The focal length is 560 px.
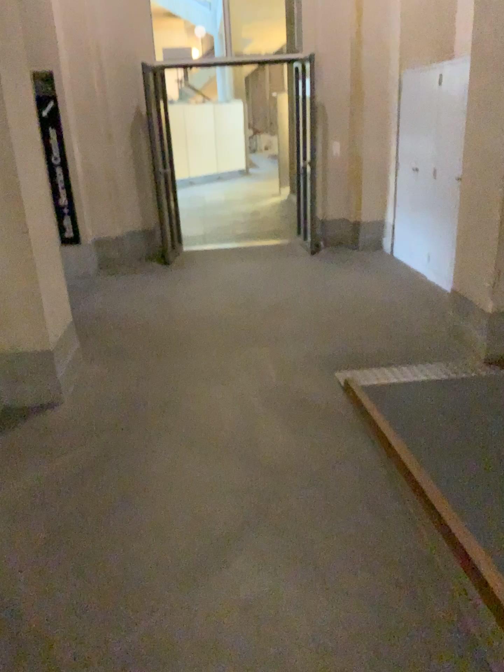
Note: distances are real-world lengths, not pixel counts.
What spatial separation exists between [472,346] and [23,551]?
292 centimetres

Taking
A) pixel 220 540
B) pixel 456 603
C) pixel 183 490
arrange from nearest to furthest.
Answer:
pixel 456 603
pixel 220 540
pixel 183 490

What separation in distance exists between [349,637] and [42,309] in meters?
2.39

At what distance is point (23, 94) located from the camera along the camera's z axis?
116 inches

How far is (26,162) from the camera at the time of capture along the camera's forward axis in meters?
3.00

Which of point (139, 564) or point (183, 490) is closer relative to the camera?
point (139, 564)

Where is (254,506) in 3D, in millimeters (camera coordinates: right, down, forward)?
(16, 767, 2426)

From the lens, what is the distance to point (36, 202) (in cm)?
316

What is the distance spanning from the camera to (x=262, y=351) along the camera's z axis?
4.07 meters

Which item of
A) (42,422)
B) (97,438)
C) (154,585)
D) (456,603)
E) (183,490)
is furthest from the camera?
(42,422)

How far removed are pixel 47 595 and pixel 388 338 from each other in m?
2.89

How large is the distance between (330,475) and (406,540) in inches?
19.7

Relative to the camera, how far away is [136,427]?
3127 mm

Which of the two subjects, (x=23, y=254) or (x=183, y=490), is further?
(x=23, y=254)

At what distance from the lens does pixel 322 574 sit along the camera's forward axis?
80.5 inches

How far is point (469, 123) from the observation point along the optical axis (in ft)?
11.5

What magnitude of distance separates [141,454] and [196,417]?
1.47 ft

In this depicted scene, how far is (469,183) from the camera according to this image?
11.8 feet

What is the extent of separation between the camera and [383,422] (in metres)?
2.76

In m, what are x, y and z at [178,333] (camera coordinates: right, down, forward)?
(-0.58, 0.04, 4.51)

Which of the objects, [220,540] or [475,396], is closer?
[220,540]

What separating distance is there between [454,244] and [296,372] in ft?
4.59

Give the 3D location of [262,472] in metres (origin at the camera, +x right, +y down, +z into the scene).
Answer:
(0.05, 0.68, 2.66)
